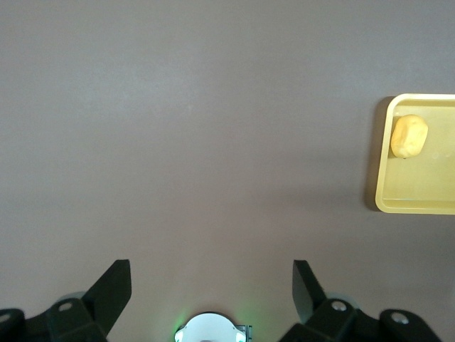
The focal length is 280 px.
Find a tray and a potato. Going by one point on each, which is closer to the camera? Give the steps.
Tray: at (383, 202), depth ≈ 62.8 cm
Potato: at (409, 135), depth ≈ 56.8 cm
Compare the depths: 56.8 < 62.8
Closer: potato
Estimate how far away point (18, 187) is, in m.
0.666
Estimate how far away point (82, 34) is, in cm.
59.0
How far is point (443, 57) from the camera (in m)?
0.574
